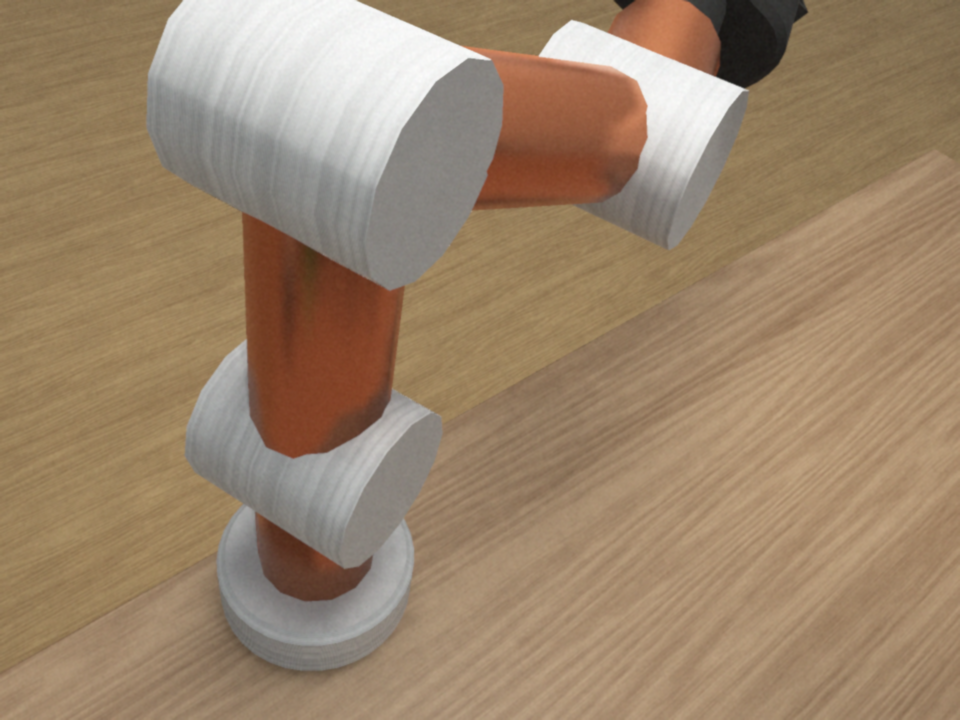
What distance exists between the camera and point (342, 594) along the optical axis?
17.22 inches

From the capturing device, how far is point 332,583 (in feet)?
1.390

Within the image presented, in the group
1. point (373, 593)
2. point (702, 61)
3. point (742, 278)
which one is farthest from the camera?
point (742, 278)

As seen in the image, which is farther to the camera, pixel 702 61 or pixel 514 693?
pixel 514 693

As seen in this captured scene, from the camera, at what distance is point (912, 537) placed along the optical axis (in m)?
0.548

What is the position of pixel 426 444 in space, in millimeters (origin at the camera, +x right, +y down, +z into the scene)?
(-23, 36, 388)

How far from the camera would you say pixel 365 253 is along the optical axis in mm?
254

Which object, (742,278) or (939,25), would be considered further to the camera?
(939,25)

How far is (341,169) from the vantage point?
0.242 m

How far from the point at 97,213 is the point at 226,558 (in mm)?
1376

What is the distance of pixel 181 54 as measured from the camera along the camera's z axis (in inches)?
10.10

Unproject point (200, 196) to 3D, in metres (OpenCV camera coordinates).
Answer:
(-0.520, -0.304, 1.715)

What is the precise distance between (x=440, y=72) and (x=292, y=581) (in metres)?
0.263

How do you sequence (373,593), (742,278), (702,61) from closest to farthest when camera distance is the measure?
1. (702,61)
2. (373,593)
3. (742,278)

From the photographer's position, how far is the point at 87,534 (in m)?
1.221

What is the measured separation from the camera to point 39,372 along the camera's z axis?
1391mm

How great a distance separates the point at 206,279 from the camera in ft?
5.153

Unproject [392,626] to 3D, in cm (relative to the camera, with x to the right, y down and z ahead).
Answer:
(-4.3, 13.2, 45.5)

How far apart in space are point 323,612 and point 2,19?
207.0 centimetres

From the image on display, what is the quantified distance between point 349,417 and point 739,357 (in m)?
0.371

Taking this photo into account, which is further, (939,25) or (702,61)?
(939,25)

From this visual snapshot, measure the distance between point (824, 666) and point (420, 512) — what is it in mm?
229

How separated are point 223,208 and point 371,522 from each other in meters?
1.438
